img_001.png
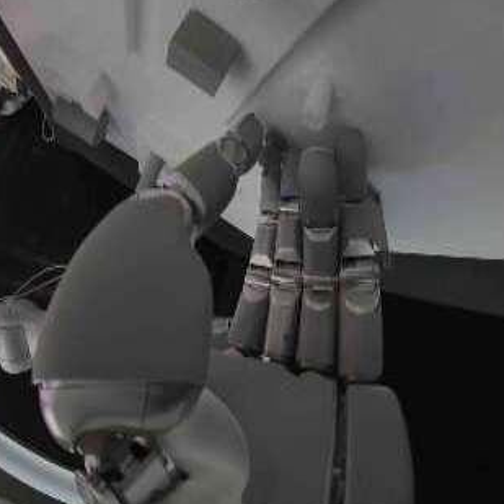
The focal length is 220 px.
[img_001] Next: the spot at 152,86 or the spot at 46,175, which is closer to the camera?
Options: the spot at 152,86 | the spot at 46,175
the spot at 152,86
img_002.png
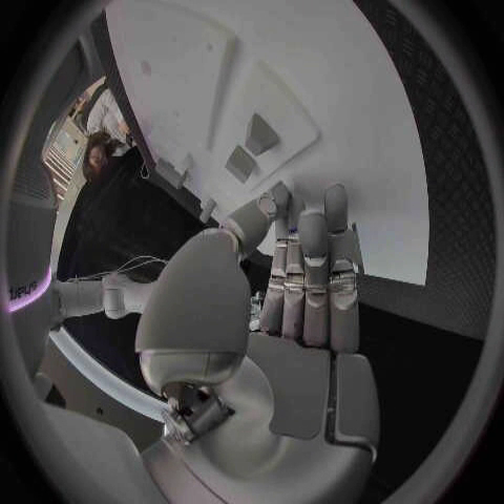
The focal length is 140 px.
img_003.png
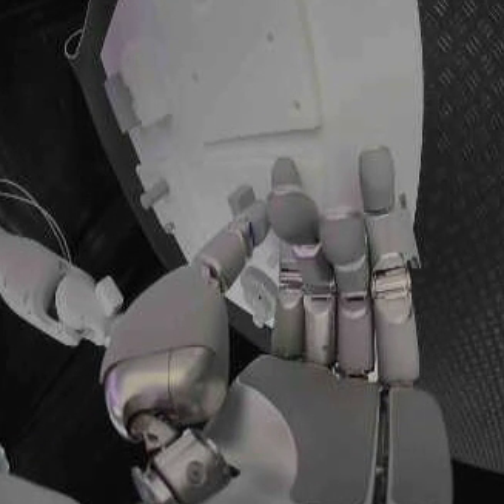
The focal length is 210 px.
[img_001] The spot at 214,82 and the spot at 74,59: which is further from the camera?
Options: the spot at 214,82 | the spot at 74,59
the spot at 74,59
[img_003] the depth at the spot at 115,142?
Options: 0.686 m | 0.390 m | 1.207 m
0.390 m
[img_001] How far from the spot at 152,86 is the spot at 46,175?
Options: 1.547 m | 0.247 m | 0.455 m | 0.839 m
0.839 m
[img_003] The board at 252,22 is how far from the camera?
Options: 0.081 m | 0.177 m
0.081 m
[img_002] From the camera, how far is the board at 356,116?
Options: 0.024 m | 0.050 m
0.050 m
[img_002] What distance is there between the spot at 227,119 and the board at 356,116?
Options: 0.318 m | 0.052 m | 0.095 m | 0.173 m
0.095 m
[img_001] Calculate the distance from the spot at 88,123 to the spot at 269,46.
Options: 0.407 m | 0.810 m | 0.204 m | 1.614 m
0.204 m
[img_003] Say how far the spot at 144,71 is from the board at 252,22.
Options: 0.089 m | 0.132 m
0.132 m
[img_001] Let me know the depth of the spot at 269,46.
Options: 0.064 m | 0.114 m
0.064 m
